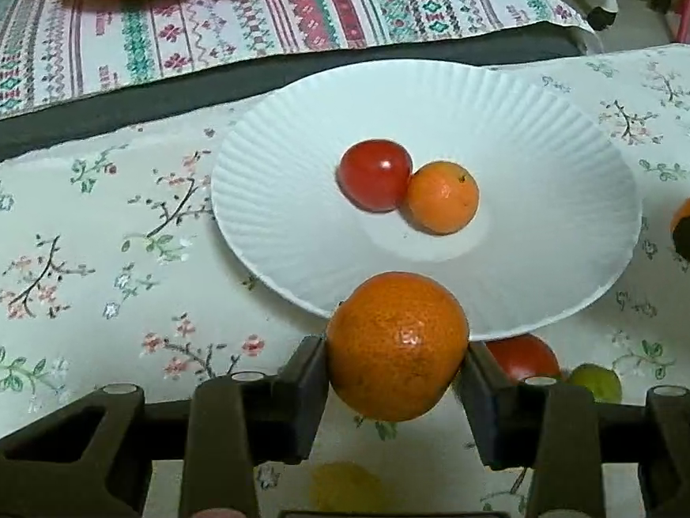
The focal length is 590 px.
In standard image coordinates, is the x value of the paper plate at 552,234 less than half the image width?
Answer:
No.
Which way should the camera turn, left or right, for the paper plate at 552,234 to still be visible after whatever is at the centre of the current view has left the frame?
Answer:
Right.
